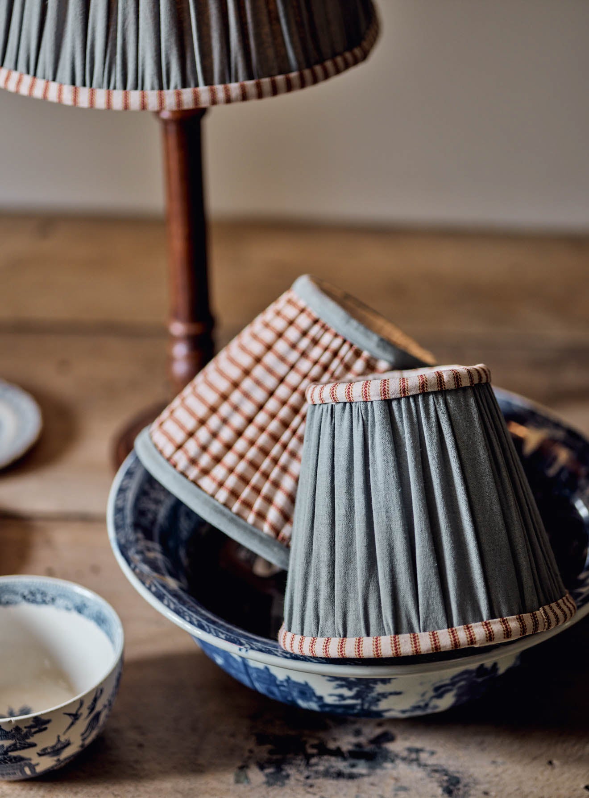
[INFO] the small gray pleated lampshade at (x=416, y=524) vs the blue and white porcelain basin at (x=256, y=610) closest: the small gray pleated lampshade
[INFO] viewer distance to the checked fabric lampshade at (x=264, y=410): 26 inches
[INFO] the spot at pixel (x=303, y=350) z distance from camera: 26 inches
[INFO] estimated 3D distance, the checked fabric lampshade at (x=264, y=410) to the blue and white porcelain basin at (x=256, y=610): 5 inches
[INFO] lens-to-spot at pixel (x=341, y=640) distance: 23 inches
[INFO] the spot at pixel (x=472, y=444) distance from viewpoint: 23 inches
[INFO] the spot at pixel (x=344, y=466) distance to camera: 23 inches
